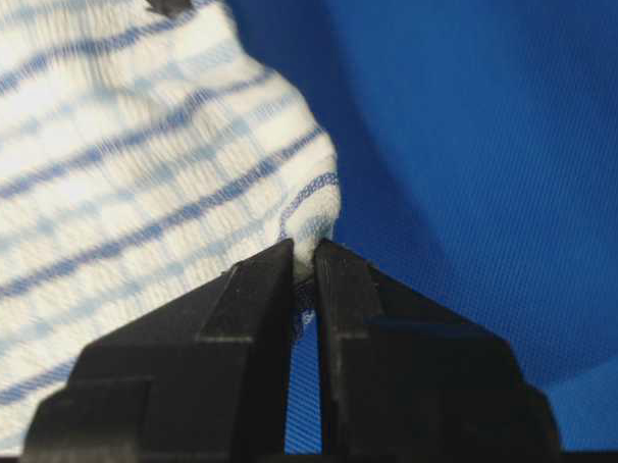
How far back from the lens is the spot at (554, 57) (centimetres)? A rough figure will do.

23 centimetres

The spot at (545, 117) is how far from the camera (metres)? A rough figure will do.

0.22 metres

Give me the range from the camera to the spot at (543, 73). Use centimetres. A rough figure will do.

22 centimetres

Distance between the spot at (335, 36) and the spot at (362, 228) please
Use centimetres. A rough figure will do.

7 centimetres

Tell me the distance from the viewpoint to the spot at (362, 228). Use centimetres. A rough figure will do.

21 centimetres

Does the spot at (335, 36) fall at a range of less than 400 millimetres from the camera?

Yes

